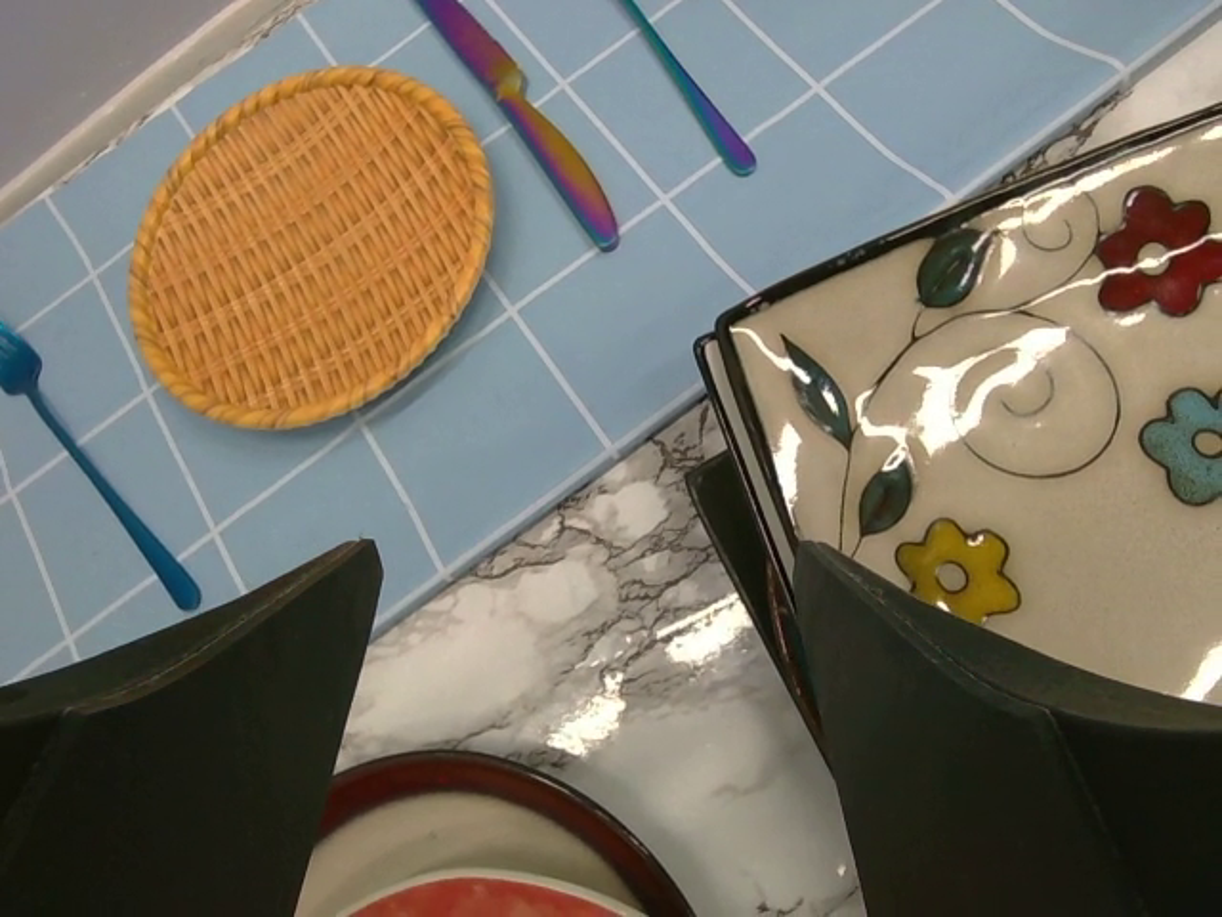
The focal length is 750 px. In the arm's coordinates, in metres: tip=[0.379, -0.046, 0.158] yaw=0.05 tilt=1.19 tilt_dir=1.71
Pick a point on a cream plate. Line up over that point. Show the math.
Cream plate: at (986, 419)
Going straight down, the gripper lands at: (683, 626)
Error right in the picture ≈ 0.100 m
Error up in the picture ≈ 0.053 m
Picture right, in the arm's axes = (cos(yaw), sin(yaw)) = (cos(0.05), sin(0.05)) = (0.999, 0.050)
Picture up, in the arm's axes = (-sin(yaw), cos(yaw)) = (-0.050, 0.999)
Move = error right × picture right + error up × picture up = 0.100 × (0.999, 0.050) + 0.053 × (-0.050, 0.999) = (0.097, 0.058) m
Goal = tip + move = (0.379, -0.046) + (0.097, 0.058) = (0.476, 0.012) m
Length of the move = √(0.097² + 0.058²) = 0.113 m
Lined up to begin with (within 0.02 m)? 0.113 ≥ 0.02, so no
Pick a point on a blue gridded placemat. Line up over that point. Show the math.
Blue gridded placemat: at (881, 109)
Going straight down, the gripper lands at: (683, 626)
Error right in the picture ≈ 0.091 m
Error up in the picture ≈ 0.210 m
Picture right, in the arm's axes = (cos(yaw), sin(yaw)) = (cos(0.05), sin(0.05)) = (0.999, 0.050)
Picture up, in the arm's axes = (-sin(yaw), cos(yaw)) = (-0.050, 0.999)
Move = error right × picture right + error up × picture up = 0.091 × (0.999, 0.050) + 0.210 × (-0.050, 0.999) = (0.080, 0.214) m
Goal = tip + move = (0.379, -0.046) + (0.080, 0.214) = (0.459, 0.168) m
Length of the move = √(0.080² + 0.214²) = 0.228 m
Lined up to begin with (within 0.02 m)? 0.228 ≥ 0.02, so no
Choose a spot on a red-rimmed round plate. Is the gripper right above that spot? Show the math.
Red-rimmed round plate: at (405, 816)
Going straight down, the gripper lands at: (683, 626)
Error right in the picture ≈ -0.104 m
Error up in the picture ≈ -0.068 m
Picture right, in the arm's axes = (cos(yaw), sin(yaw)) = (cos(0.05), sin(0.05)) = (0.999, 0.050)
Picture up, in the arm's axes = (-sin(yaw), cos(yaw)) = (-0.050, 0.999)
Move = error right × picture right + error up × picture up = -0.104 × (0.999, 0.050) + (-0.068) × (-0.050, 0.999) = (-0.100, -0.073) m
Goal = tip + move = (0.379, -0.046) + (-0.100, -0.073) = (0.279, -0.119) m
Length of the move = √((-0.100)² + (-0.073)²) = 0.124 m
Lined up (within 0.02 m)? 0.124 ≥ 0.02, so no
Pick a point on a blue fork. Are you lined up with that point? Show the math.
Blue fork: at (20, 358)
Going straight down, the gripper lands at: (683, 626)
Error right in the picture ≈ -0.328 m
Error up in the picture ≈ 0.136 m
Picture right, in the arm's axes = (cos(yaw), sin(yaw)) = (cos(0.05), sin(0.05)) = (0.999, 0.050)
Picture up, in the arm's axes = (-sin(yaw), cos(yaw)) = (-0.050, 0.999)
Move = error right × picture right + error up × picture up = -0.328 × (0.999, 0.050) + 0.136 × (-0.050, 0.999) = (-0.334, 0.119) m
Goal = tip + move = (0.379, -0.046) + (-0.334, 0.119) = (0.045, 0.073) m
Length of the move = √((-0.334)² + 0.119²) = 0.355 m
Lined up (within 0.02 m)? 0.355 ≥ 0.02, so no
